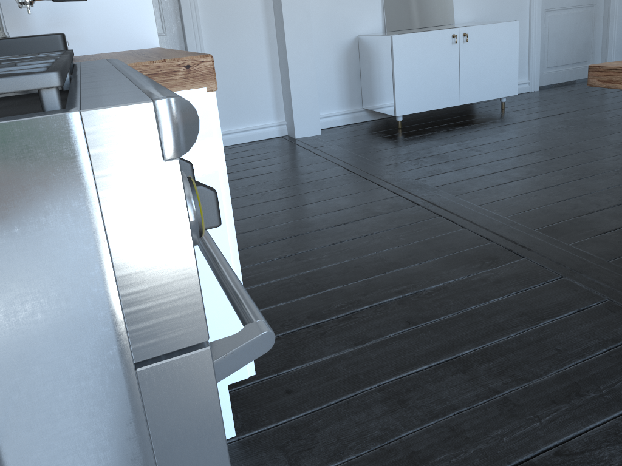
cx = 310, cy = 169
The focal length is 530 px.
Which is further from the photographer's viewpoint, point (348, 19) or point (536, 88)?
point (536, 88)

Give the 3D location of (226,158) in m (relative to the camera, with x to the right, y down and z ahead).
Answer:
(-0.61, -0.08, 3.86)

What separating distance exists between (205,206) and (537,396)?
3.83 ft

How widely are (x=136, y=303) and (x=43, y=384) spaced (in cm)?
8

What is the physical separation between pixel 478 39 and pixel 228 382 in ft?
12.3

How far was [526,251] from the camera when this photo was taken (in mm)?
2022

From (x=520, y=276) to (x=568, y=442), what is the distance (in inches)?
29.4

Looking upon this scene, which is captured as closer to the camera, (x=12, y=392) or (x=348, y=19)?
(x=12, y=392)

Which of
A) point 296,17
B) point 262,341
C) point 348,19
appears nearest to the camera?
point 262,341

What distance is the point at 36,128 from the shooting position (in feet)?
1.04

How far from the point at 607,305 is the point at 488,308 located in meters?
0.36

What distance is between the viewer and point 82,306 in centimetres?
35

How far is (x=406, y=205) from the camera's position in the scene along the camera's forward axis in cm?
262

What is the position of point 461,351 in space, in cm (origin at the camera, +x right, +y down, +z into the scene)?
(42, 51, 148)

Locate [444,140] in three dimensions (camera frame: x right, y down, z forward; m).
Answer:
(0.94, -0.20, 3.77)

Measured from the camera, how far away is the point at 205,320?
0.39 meters

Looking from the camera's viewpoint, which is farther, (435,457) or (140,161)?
(435,457)

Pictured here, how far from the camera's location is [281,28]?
4.06 metres

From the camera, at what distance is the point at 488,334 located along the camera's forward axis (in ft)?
5.08

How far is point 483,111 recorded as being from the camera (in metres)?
4.59

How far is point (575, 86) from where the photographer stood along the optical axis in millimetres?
5372

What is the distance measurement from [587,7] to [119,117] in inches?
241

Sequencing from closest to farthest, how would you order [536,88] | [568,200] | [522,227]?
[522,227] < [568,200] < [536,88]
